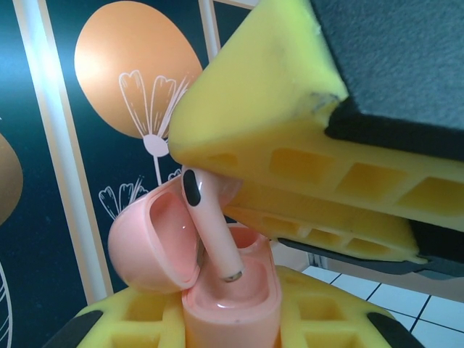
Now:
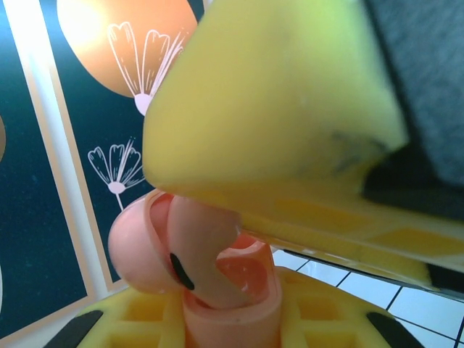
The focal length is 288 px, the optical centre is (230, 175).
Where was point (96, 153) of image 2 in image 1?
[106, 192]
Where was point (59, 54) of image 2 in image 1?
[75, 102]
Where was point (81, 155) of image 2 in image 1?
[92, 195]
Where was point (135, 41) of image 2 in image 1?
[144, 87]
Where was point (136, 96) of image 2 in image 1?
[145, 136]
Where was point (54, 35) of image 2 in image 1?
[70, 86]
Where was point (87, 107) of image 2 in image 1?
[99, 149]
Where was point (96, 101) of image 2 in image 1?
[107, 143]
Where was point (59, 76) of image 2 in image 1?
[73, 122]
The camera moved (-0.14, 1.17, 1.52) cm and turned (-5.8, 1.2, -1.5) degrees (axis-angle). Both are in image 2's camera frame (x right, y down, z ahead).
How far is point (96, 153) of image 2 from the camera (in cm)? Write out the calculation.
Same point in image 1: (106, 192)
Lens distortion: small
Corrected for the turn = (106, 192) rotated by (5.8, -1.2, 1.5) degrees = (99, 159)
Parallax in y = 159 - 153 = 6 px, too small to triangulate
Depth ~ 47.4 cm
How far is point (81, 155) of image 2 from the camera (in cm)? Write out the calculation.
Same point in image 1: (92, 195)
Lens distortion: small
Corrected for the turn = (92, 195) rotated by (5.8, -1.2, 1.5) degrees = (85, 162)
Parallax in y = 162 - 155 = 7 px, too small to triangulate
Depth ~ 45.9 cm
